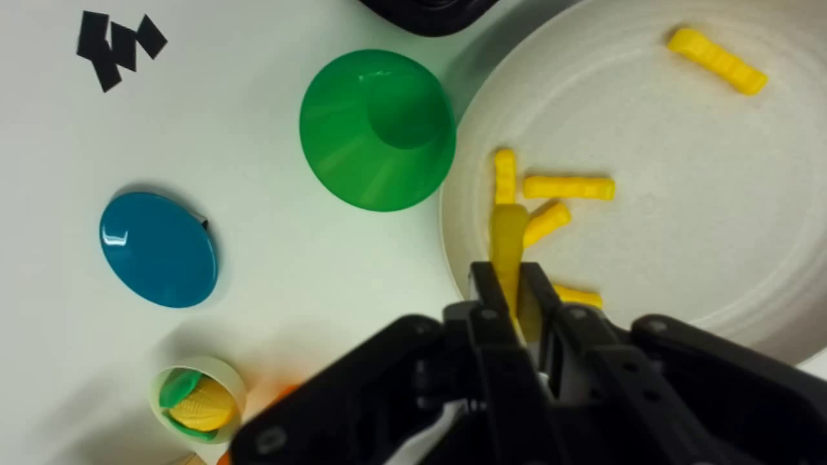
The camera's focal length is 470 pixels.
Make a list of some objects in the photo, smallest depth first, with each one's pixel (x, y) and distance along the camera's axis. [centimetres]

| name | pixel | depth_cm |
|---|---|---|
| yellow toy corn | [692, 44] | 24.7 |
| yellow toy corn | [504, 160] | 28.6 |
| yellow toy corn | [534, 186] | 28.8 |
| white round plate | [716, 221] | 28.9 |
| yellow toy corn | [557, 216] | 29.5 |
| green plastic cup | [378, 128] | 30.3 |
| yellow toy corn | [210, 407] | 36.4 |
| blue round lid | [156, 247] | 36.6 |
| small white cup | [216, 369] | 38.0 |

